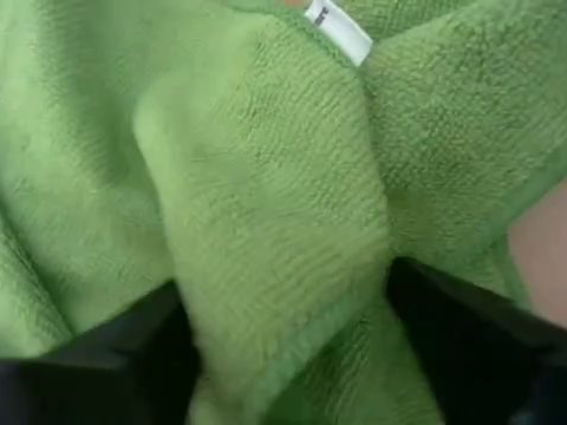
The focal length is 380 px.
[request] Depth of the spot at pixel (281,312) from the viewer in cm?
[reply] 8.3 centimeters
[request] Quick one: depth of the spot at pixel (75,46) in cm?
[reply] 12.1 centimeters
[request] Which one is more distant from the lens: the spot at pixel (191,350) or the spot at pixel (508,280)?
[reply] the spot at pixel (508,280)
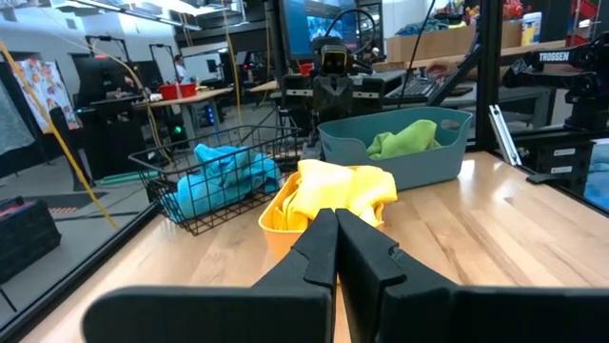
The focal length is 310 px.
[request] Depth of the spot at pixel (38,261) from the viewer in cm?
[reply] 225.4 centimeters
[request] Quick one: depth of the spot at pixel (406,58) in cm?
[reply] 221.6 centimeters
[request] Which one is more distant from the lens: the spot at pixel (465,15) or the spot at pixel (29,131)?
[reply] the spot at pixel (29,131)
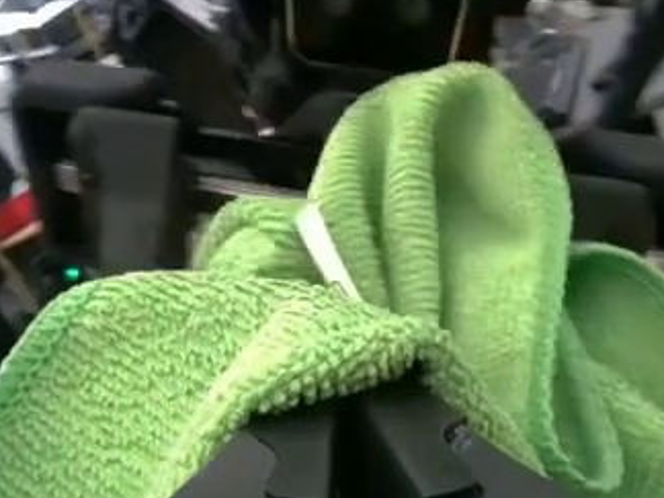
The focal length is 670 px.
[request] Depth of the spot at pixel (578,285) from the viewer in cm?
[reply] 13.5 centimeters
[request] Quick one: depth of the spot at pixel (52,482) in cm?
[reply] 9.0 centimeters
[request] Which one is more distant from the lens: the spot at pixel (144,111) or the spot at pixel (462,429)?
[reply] the spot at pixel (144,111)
